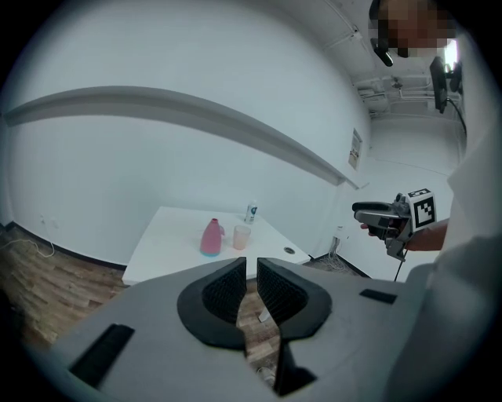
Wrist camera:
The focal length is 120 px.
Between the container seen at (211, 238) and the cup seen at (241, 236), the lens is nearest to the container.
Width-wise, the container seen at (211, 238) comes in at 7.7 cm.
